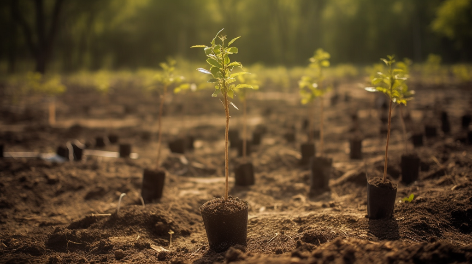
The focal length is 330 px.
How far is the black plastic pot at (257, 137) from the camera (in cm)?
775.0
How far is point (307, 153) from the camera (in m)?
6.039
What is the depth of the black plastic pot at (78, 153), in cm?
632.8
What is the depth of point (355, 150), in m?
6.117
